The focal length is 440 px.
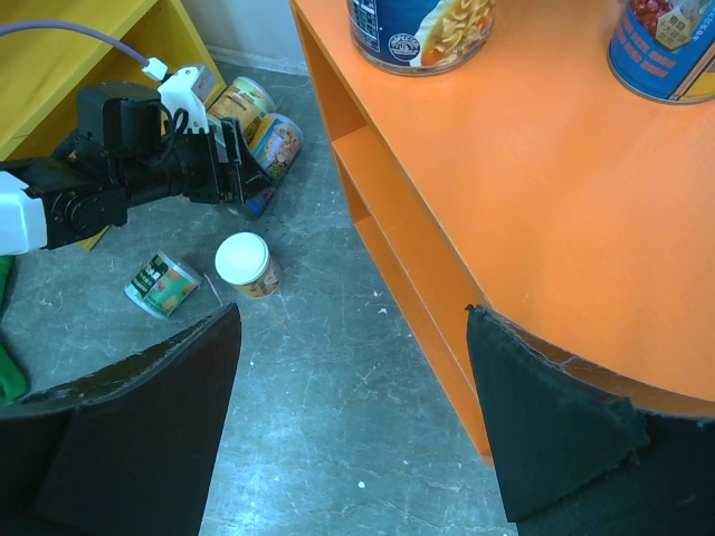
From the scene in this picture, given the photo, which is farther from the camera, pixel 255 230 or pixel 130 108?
pixel 255 230

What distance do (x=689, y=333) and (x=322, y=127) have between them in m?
0.59

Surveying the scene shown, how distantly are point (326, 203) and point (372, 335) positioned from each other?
203 millimetres

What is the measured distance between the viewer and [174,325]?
584 mm

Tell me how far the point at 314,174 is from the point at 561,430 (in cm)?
59.8

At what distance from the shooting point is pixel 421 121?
236 mm

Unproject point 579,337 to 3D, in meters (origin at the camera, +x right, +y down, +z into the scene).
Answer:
(0.094, 0.029, 0.184)

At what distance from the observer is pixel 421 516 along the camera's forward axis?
46.7cm

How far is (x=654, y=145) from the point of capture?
213 millimetres

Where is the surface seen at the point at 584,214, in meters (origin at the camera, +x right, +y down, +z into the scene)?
(0.107, -0.026, 0.204)

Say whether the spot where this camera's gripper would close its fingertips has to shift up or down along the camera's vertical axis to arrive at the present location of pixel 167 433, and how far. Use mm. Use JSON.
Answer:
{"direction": "down", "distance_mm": 18}

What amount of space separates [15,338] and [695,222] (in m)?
0.76

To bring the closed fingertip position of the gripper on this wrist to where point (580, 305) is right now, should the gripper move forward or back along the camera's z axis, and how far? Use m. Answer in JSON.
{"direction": "forward", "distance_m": 0.040}

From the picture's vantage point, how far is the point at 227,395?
134 millimetres

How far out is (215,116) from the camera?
61.3cm

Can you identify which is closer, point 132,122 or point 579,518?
point 579,518

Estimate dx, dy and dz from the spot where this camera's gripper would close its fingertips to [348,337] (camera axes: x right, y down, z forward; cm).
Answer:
(-1.0, 6.9, 40.0)

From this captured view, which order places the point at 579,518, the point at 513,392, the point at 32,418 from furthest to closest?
the point at 513,392 > the point at 579,518 > the point at 32,418

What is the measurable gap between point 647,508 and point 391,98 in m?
0.23

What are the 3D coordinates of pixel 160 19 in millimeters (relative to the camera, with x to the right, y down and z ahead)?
(-282, -358, 619)

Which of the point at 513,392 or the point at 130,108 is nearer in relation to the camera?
the point at 513,392

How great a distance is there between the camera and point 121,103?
1.283ft

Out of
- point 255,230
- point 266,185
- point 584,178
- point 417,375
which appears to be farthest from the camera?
point 255,230

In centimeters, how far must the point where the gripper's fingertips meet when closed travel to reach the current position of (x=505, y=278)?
8.5

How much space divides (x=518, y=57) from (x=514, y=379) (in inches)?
8.19

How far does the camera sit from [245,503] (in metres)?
0.49

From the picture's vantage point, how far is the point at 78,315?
23.89 inches
